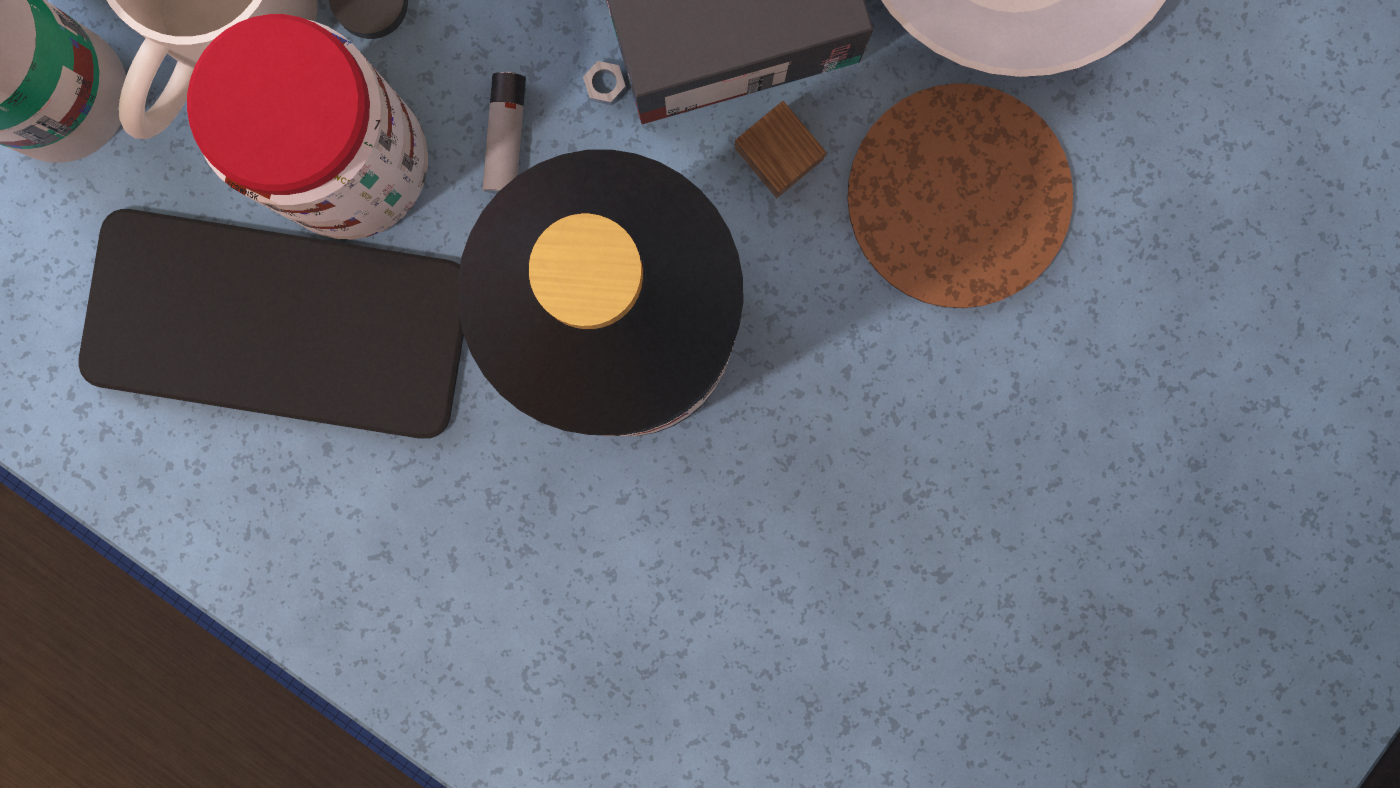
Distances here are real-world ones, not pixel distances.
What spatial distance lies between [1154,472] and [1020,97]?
0.17 metres

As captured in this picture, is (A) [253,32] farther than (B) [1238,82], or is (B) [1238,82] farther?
(B) [1238,82]

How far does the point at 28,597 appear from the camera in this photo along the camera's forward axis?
4.430ft

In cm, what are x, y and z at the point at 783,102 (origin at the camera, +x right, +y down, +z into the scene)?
(3.5, -12.1, 80.7)

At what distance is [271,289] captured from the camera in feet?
2.69

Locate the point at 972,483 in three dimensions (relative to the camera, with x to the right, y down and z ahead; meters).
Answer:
(0.116, 0.038, 0.825)

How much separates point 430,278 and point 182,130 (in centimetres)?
12.5

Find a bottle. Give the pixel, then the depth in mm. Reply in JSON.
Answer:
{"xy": [601, 294], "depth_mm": 516}

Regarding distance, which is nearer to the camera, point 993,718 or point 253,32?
point 253,32

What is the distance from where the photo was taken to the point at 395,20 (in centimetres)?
81.9

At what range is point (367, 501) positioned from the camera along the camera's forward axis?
82.5 centimetres

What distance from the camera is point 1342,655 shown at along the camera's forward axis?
0.82m

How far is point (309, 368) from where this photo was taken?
818 millimetres

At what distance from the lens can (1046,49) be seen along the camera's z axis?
2.664 feet

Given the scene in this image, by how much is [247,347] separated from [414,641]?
143mm

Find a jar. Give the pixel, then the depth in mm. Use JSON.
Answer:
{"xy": [306, 126], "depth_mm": 682}

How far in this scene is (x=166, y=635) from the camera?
4.895ft

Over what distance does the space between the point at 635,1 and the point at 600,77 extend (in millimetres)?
72
